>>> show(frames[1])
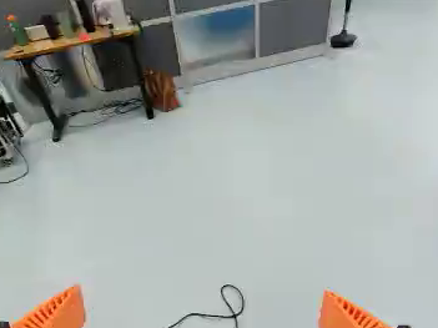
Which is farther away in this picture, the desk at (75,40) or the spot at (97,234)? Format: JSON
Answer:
{"answer": "desk at (75,40)"}
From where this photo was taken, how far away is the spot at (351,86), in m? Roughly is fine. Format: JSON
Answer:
{"answer_m": 3.1}
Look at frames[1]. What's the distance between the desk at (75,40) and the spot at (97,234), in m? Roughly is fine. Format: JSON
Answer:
{"answer_m": 1.7}
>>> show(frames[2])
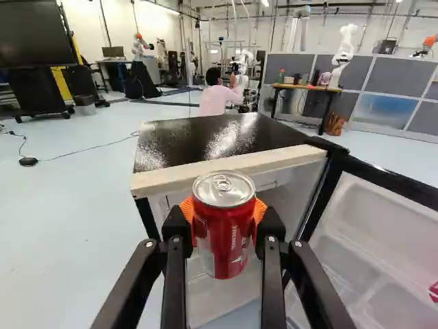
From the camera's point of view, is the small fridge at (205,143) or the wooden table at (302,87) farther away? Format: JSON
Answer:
{"answer": "wooden table"}
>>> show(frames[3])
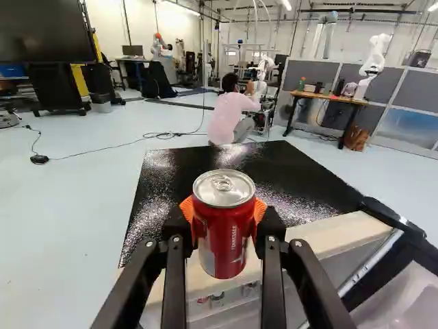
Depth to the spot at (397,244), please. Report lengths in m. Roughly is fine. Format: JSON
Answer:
{"answer_m": 0.3}
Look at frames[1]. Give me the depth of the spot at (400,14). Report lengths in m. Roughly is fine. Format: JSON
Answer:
{"answer_m": 5.3}
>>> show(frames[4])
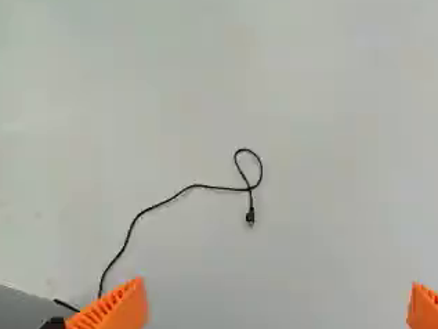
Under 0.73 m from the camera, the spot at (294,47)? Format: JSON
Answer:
{"answer": false}
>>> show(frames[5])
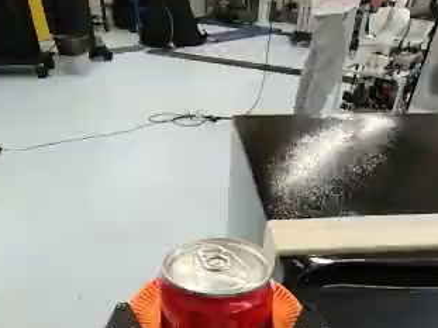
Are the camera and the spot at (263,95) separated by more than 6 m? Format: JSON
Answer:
{"answer": false}
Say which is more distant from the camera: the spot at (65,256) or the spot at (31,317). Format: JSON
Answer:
{"answer": "spot at (65,256)"}
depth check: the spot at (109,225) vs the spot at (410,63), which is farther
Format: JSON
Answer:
{"answer": "spot at (410,63)"}
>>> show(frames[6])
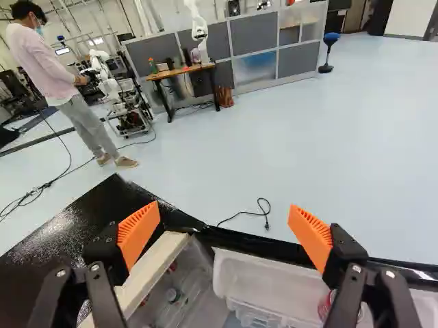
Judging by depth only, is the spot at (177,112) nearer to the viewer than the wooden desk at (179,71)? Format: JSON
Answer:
{"answer": false}
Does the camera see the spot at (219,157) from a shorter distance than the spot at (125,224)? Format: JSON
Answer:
{"answer": false}
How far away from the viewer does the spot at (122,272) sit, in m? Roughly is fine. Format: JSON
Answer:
{"answer_m": 0.1}
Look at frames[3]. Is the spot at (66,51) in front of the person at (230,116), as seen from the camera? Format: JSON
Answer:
{"answer": false}
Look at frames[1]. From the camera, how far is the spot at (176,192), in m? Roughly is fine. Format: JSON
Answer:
{"answer_m": 2.0}
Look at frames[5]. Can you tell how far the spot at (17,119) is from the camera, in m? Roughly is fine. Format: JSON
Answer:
{"answer_m": 2.9}
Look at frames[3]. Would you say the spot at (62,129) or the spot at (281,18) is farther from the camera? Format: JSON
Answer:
{"answer": "spot at (281,18)"}
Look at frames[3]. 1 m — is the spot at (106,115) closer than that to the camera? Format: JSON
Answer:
{"answer": false}
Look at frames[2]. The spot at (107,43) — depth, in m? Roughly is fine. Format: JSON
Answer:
{"answer_m": 5.5}
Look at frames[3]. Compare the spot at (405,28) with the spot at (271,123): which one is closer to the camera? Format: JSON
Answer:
{"answer": "spot at (271,123)"}
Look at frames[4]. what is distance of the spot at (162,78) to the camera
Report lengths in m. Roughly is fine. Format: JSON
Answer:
{"answer_m": 1.5}
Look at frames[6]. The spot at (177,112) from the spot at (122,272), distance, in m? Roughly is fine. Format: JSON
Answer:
{"answer_m": 3.5}
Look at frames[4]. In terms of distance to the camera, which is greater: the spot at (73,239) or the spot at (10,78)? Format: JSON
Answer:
{"answer": "spot at (10,78)"}
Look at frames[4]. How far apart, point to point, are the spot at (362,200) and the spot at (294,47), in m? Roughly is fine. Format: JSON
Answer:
{"answer_m": 0.7}
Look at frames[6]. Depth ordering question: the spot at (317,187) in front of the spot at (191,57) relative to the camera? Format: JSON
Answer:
{"answer": true}
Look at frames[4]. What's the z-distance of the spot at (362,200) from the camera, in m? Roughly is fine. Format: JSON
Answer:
{"answer_m": 1.0}
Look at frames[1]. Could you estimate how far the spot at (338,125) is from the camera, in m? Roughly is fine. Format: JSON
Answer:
{"answer_m": 2.5}
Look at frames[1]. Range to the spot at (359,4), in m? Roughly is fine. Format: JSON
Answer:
{"answer_m": 6.3}
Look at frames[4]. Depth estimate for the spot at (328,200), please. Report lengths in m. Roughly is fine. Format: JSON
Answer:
{"answer_m": 1.0}
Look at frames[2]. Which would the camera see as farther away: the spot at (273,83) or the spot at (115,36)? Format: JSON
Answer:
{"answer": "spot at (115,36)"}
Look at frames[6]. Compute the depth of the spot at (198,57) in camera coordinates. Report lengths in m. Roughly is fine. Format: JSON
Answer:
{"answer_m": 2.6}
